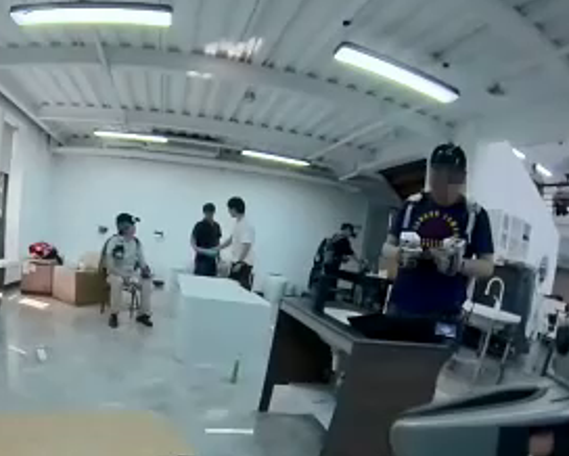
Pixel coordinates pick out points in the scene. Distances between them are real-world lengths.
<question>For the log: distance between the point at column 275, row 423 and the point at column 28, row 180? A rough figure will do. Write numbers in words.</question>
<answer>five hundred four centimetres</answer>
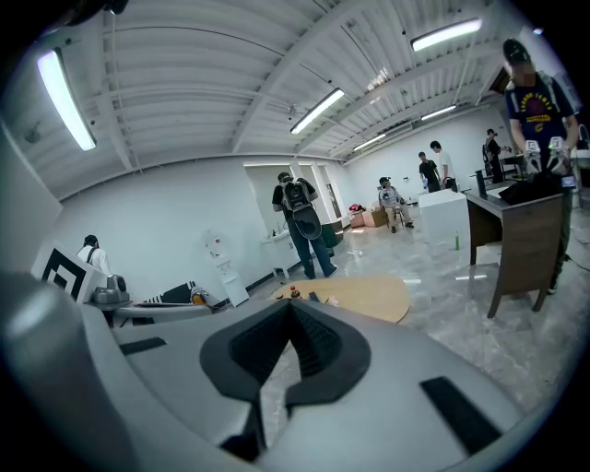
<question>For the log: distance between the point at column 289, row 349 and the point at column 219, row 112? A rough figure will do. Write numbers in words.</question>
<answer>three hundred nine centimetres</answer>
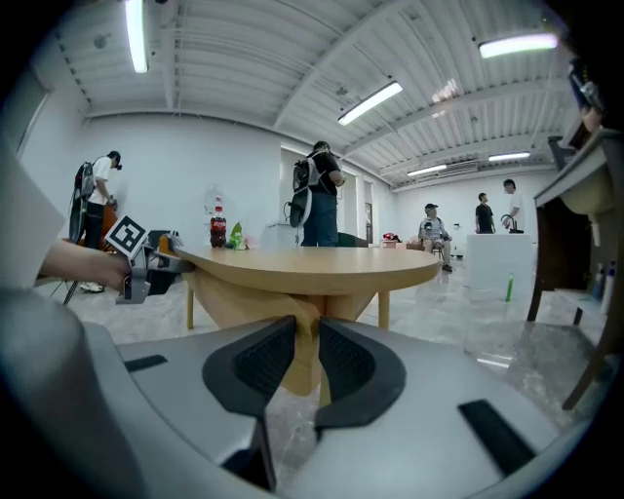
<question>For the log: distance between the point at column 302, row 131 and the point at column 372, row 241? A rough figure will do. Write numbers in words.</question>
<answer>three hundred eighty-one centimetres</answer>
